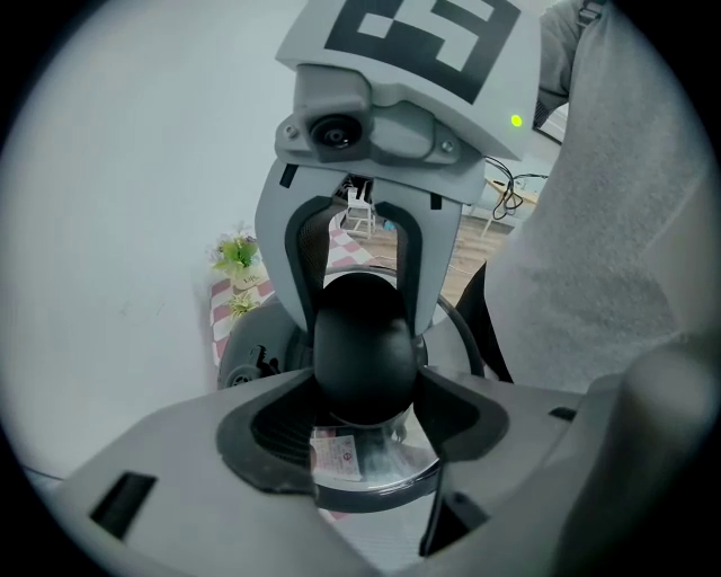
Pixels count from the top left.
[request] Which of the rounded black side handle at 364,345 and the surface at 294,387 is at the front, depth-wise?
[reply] the surface at 294,387
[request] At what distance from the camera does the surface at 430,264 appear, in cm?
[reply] 8.5 centimetres
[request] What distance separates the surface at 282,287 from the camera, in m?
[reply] 0.095 metres
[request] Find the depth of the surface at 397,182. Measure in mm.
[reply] 67 millimetres
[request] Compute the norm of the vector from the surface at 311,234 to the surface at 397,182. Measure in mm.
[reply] 55 millimetres
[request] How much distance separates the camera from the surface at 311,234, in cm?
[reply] 9.4 centimetres
